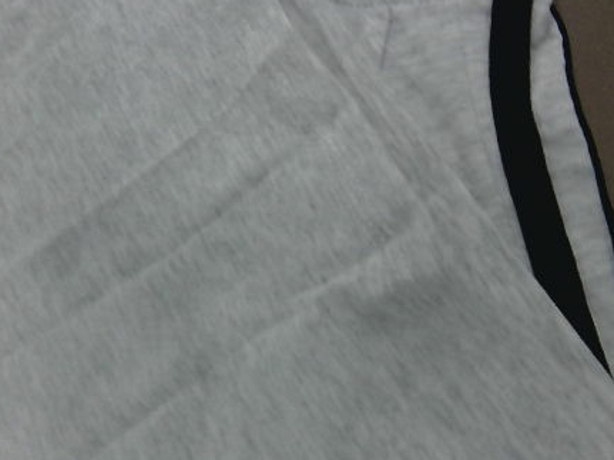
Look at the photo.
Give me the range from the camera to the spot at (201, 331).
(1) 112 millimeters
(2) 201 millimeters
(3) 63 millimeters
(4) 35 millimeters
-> 2
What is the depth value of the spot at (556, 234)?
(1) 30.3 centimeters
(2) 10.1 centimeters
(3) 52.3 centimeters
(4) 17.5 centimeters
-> 4
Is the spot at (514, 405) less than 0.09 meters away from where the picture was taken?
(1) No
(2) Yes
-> 1
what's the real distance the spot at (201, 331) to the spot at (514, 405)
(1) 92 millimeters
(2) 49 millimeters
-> 1
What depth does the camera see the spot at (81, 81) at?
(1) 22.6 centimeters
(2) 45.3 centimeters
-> 1
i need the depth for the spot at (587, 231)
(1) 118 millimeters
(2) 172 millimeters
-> 2
